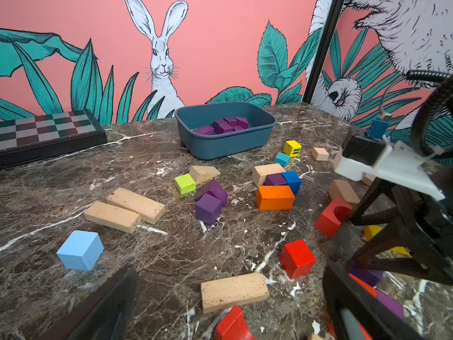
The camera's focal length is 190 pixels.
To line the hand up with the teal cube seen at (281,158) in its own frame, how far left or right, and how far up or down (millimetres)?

right by 122; down by 98

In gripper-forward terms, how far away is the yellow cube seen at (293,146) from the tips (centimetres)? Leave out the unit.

37

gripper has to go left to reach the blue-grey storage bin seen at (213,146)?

Yes.

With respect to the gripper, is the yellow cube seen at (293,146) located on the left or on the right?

right

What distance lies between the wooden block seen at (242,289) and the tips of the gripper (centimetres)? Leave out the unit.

14

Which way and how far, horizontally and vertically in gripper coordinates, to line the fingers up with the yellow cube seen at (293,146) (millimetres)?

right by 156; down by 83

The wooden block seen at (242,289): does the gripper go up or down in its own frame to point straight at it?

down

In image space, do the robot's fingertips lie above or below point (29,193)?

Below.

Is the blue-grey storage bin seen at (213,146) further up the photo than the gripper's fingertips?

Yes.

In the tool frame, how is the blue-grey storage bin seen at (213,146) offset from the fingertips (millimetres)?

left by 32; down by 64; forward by 318

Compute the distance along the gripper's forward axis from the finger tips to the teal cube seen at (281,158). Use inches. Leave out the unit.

13

